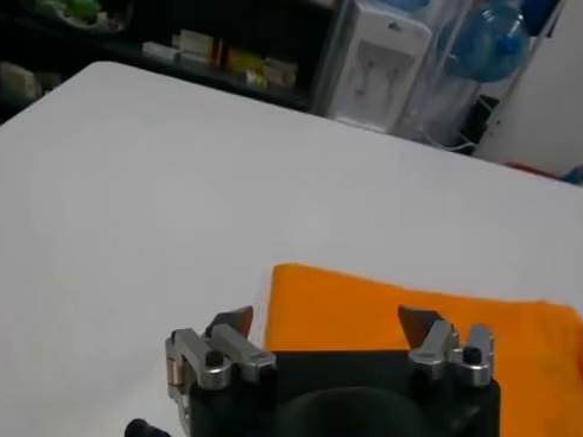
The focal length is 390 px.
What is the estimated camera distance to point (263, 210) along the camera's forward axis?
1.280ft

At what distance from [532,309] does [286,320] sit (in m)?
0.235

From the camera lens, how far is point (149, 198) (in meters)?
0.361

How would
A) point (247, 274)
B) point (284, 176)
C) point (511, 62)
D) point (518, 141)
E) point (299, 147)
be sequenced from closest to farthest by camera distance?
point (247, 274) < point (284, 176) < point (299, 147) < point (511, 62) < point (518, 141)

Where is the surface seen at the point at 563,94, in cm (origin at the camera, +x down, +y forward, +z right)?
(-62.3, 190.1, 136.6)

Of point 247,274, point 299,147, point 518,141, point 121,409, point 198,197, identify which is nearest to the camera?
point 121,409

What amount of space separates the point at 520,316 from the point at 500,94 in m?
1.876

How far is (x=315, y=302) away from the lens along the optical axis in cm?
30.3

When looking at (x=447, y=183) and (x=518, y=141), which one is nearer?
(x=447, y=183)

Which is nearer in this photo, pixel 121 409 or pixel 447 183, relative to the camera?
pixel 121 409

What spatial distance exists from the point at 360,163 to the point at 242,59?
1388 mm

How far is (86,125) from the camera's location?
43.3cm

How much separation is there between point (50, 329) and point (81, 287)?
3.5cm

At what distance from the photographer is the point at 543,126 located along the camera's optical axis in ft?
6.553

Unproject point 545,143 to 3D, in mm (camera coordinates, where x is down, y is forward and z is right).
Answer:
(-407, 2048, 1373)

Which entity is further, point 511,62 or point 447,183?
point 511,62

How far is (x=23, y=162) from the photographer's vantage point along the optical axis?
0.357 metres

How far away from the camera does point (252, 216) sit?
37.8cm

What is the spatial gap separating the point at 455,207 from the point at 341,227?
0.196 metres

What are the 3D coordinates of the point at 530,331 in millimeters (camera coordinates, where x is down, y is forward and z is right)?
(98, 327, 207)

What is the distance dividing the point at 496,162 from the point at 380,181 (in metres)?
1.917

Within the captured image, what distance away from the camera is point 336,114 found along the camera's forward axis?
1.614 m

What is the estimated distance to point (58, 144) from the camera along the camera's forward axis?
0.393 meters
